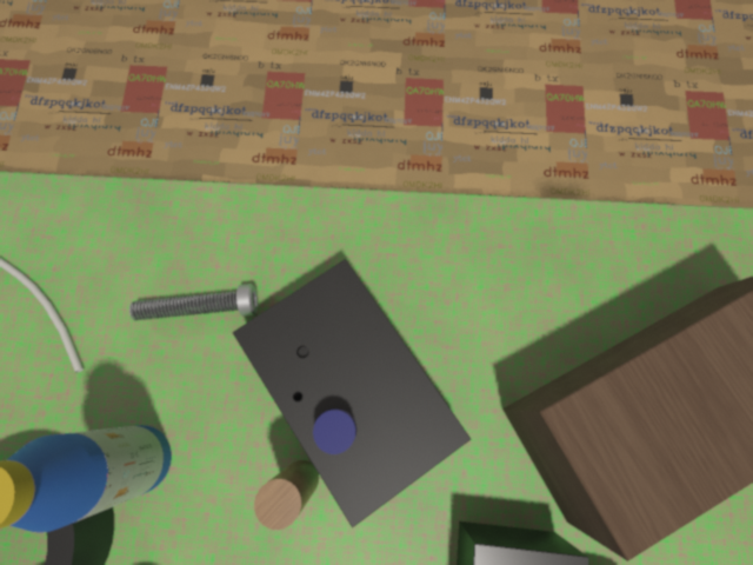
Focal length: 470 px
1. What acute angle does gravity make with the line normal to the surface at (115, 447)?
~90 deg
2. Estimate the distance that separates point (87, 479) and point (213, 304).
~14 centimetres
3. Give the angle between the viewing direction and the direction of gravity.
~14 deg
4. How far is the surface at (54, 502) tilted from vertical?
~22 deg
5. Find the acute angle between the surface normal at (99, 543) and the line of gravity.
~90 deg
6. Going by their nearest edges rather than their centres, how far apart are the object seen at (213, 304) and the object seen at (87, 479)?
~8 centimetres
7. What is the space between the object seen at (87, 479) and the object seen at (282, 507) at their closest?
~8 centimetres
